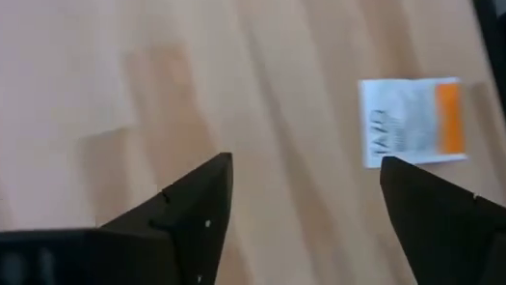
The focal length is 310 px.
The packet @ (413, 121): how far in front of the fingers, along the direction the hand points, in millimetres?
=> 141 millimetres
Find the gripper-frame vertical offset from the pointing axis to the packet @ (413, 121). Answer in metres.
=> 0.037 metres down
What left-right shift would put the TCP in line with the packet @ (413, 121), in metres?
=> 0.096 metres right
